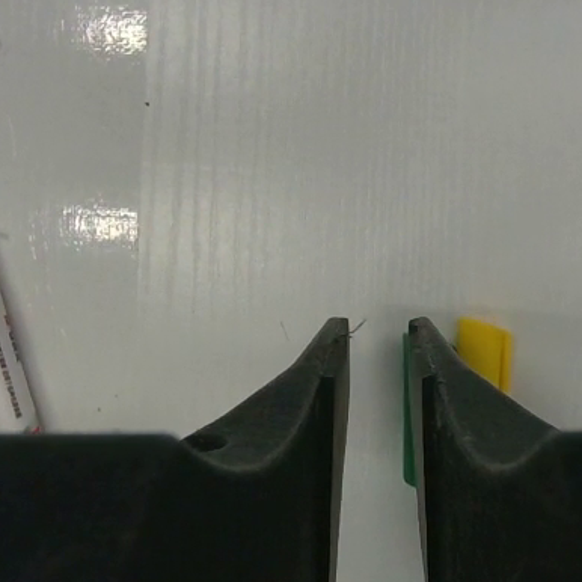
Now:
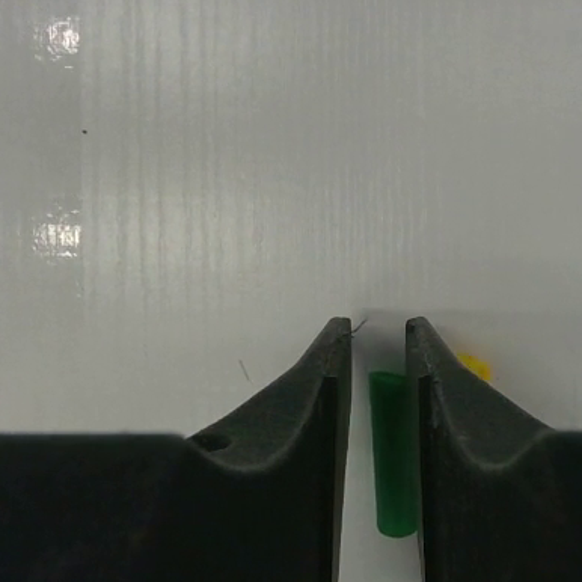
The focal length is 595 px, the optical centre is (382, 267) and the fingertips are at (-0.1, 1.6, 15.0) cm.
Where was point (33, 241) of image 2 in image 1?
[95, 206]
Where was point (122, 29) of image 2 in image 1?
[187, 10]
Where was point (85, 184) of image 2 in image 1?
[145, 152]
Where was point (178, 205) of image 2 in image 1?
[230, 175]
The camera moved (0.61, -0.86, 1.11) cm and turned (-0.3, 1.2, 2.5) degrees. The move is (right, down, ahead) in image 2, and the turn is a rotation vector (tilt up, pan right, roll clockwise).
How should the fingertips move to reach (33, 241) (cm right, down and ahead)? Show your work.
In image 1: (95, 206)
Lens distortion: small
Without the rotation = (95, 206) rotated by (0.3, -1.2, -2.5) degrees = (77, 215)
Shift in x = 77 - 33 = 44 px
Pixels from centre = 77 - 382 = -305 px
Depth = (focal length * move right - pixels from centre * move ahead) / shift = (595 * 0.61 - (-305) * 1.11) / 44 = (362.95 - (-338.55)) / 44 = 701.5 / 44 = 15.9 cm
Right of the camera = (x - centre x) * depth / focal length = (33 - 382) * 15.9 / 595 = -9.3 cm
Down from the camera = (y - centre y) * depth / focal length = (241 - 267) * 15.9 / 595 = -0.7 cm
Offset = (right, down, depth) - fingertips = (-9.3, -0.7, 15.9) - (-0.1, 1.6, 15.0) = (-9.2, -2.3, 0.9) cm
Between the fingers? no
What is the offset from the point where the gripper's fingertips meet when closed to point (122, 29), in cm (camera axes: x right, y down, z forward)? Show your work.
In image 1: (187, 10)
Lens distortion: small
Without the rotation = (187, 10) rotated by (0.3, -1.2, -2.5) degrees = (161, 14)
Shift in x = 161 - 122 = 39 px
Pixels from centre = 161 - 382 = -221 px
Depth = (focal length * move right - pixels from centre * move ahead) / shift = (595 * 0.61 - (-221) * 1.11) / 39 = (362.95 - (-245.31)) / 39 = 608.26 / 39 = 15.6 cm
Right of the camera = (x - centre x) * depth / focal length = (122 - 382) * 15.6 / 595 = -6.8 cm
Down from the camera = (y - centre y) * depth / focal length = (29 - 267) * 15.6 / 595 = -6.2 cm
Offset = (right, down, depth) - fingertips = (-6.8, -6.2, 15.6) - (-0.1, 1.6, 15.0) = (-6.7, -7.8, 0.6) cm
Between the fingers? no
